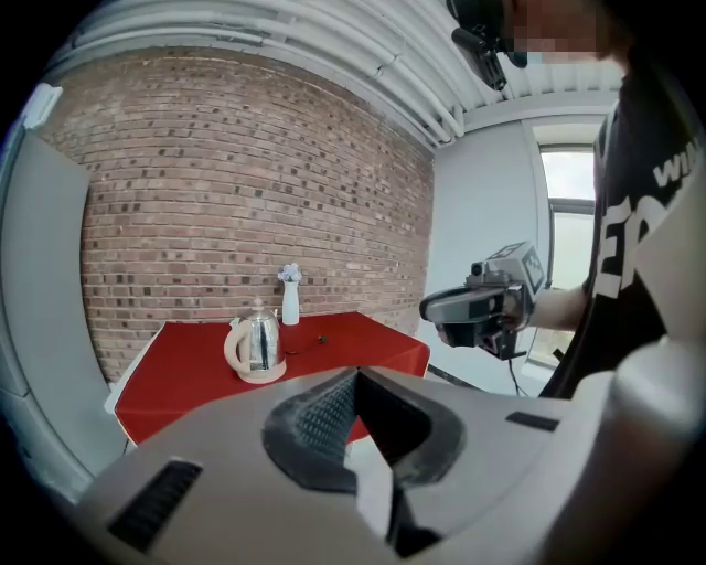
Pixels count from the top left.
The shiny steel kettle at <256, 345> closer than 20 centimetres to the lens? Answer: No.
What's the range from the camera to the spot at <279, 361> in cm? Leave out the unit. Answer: 46.1
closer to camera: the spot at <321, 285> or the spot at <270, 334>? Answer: spot at <270, 334>
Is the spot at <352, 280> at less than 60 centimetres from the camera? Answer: No.
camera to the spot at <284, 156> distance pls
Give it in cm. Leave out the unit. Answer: 80.3
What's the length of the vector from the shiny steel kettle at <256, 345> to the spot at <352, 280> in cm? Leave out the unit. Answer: 87.2
